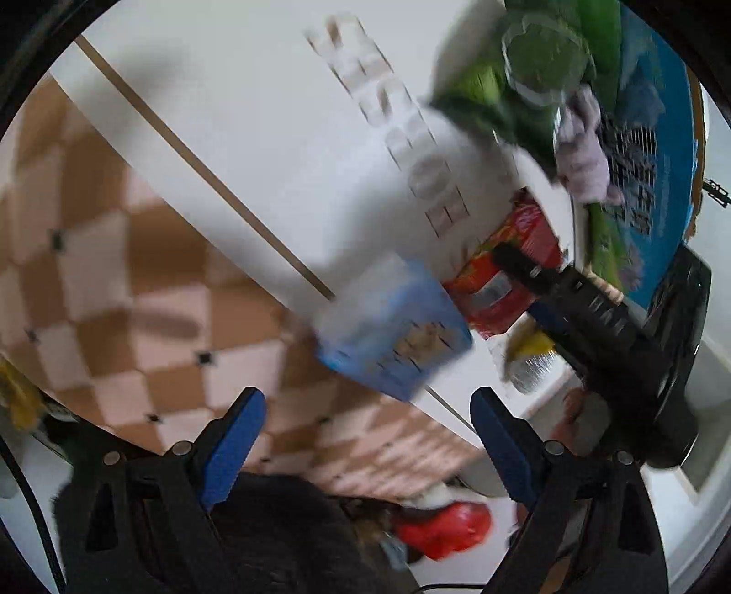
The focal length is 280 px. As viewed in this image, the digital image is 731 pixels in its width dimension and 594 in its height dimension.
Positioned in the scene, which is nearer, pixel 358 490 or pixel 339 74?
pixel 339 74

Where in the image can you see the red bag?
(509, 308)

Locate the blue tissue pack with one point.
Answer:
[393, 329]

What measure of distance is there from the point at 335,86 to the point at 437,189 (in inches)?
2.86

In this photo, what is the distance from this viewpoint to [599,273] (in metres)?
0.25

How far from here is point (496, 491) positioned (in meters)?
0.53

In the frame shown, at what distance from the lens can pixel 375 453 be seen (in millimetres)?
269

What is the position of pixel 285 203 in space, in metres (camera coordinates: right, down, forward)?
(-0.035, -0.046, 0.110)

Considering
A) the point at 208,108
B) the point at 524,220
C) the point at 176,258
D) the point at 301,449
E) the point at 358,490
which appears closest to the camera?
the point at 208,108

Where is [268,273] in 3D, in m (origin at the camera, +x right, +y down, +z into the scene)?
(-0.046, -0.017, 0.125)

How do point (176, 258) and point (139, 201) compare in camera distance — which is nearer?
point (139, 201)

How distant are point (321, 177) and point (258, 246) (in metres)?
0.04

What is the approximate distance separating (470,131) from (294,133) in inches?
3.54

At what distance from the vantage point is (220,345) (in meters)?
0.14

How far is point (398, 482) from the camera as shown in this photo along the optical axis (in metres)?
0.37

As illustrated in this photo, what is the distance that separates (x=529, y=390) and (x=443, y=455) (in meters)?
0.16

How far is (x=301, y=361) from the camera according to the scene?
0.16 m

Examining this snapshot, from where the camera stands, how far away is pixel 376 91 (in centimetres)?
9.4

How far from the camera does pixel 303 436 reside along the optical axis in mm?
208
